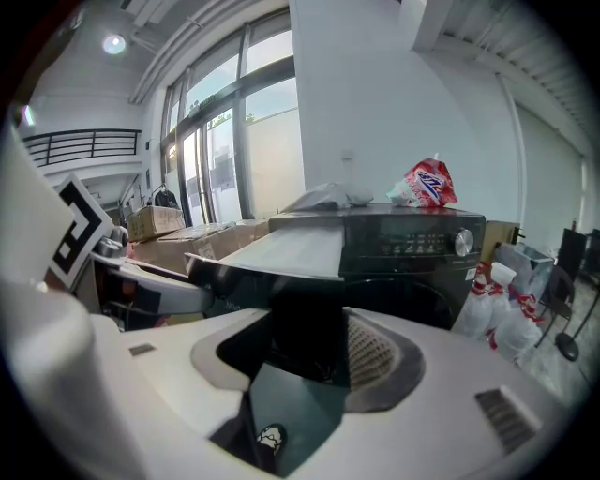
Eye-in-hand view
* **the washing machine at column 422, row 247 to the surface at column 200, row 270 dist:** 0.39 meters.
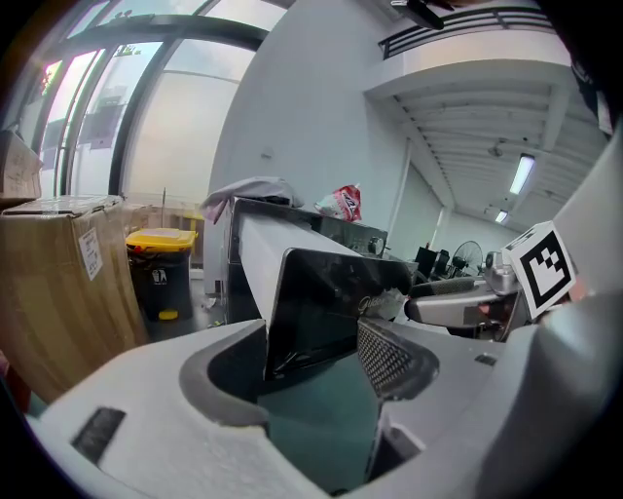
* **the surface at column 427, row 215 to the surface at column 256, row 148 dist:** 4.18 meters.
